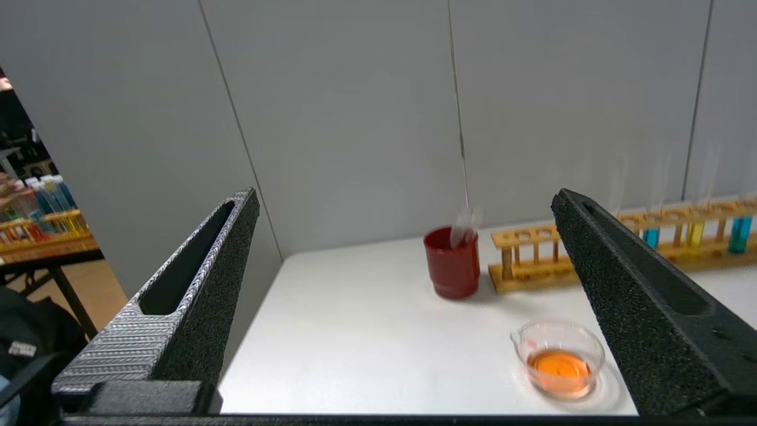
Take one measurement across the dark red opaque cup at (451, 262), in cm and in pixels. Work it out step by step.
Physical size ≈ 11.2 cm
Opposite edges: (449, 226), (454, 298)
Apparent size = √((454 − 449)² + (298 − 226)²) = 72 px
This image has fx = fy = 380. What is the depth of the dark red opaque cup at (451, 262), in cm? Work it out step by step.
Depth = focal length × physical size / apparent size = 380 × 11.2 / 72 = 59.1 cm
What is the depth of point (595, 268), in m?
0.10
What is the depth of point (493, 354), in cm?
46.6
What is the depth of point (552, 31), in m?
0.61
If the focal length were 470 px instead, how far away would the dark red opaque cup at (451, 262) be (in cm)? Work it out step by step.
Depth = focal length × physical size / apparent size = 470 × 11.2 / 72 = 73.1 cm
